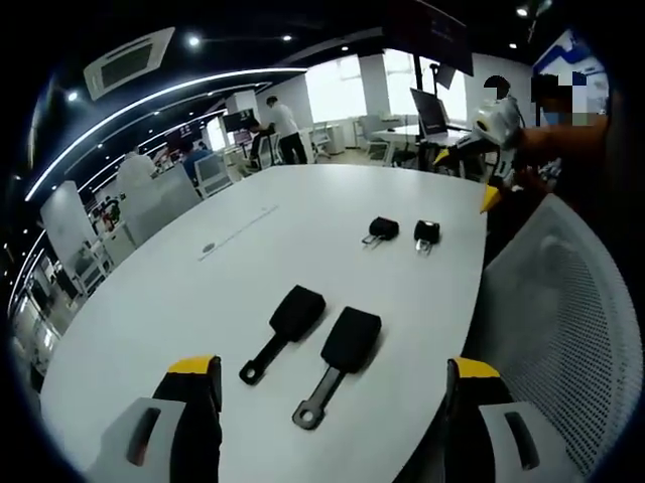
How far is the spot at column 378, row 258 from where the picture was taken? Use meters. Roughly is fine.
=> The camera is 0.37 meters from the spot at column 378, row 258.
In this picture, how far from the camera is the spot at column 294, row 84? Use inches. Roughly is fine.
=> I'd say 161 inches.
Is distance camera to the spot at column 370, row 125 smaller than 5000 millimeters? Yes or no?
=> Yes
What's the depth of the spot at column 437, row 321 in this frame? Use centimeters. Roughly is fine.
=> Roughly 25 centimeters from the viewpoint.
